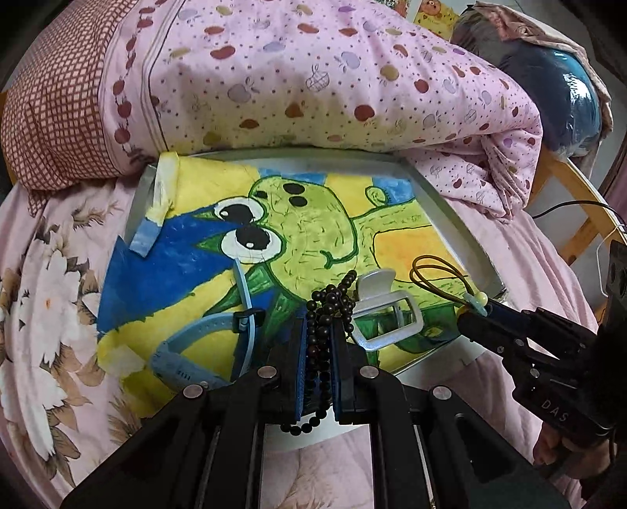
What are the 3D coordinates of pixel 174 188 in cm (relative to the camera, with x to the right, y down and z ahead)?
(-13.8, -7.4, 19.9)

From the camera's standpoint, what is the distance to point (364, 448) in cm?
12.7

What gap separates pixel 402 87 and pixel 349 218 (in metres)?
0.15

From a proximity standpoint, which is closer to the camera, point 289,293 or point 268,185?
point 289,293

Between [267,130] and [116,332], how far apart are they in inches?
8.55

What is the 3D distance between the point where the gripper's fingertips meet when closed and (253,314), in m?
0.04

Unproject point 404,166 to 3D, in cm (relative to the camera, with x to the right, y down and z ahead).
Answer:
(13.5, -14.6, 32.3)

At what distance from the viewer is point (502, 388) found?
0.17 metres

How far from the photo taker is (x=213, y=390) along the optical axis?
7.0 centimetres

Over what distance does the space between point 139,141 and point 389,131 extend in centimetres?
25.2

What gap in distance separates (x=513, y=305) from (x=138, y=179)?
1.670 feet

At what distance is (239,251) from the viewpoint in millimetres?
200

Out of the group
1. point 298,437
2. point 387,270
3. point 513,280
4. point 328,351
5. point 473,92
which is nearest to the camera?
point 328,351

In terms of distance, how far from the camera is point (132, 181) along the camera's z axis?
0.703 feet

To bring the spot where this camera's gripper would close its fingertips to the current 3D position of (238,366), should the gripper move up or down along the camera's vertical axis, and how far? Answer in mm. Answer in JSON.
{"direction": "down", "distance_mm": 32}

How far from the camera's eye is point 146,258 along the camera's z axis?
0.16 metres

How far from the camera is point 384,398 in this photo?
62 mm

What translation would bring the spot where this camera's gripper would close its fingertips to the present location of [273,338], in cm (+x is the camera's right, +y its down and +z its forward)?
(-2.9, 1.8, 3.4)

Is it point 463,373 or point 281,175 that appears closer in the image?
point 463,373

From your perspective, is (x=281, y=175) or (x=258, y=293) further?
(x=281, y=175)

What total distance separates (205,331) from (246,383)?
0.08 meters

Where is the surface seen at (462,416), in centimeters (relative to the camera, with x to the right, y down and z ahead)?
(4.4, 4.5, 5.1)

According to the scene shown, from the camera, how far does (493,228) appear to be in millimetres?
341

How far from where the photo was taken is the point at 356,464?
119 mm

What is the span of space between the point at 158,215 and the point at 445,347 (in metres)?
0.29

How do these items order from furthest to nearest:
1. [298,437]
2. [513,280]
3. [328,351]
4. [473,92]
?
[513,280] → [473,92] → [298,437] → [328,351]

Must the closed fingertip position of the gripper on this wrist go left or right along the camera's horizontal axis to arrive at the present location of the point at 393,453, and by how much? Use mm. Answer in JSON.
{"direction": "right", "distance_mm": 19}
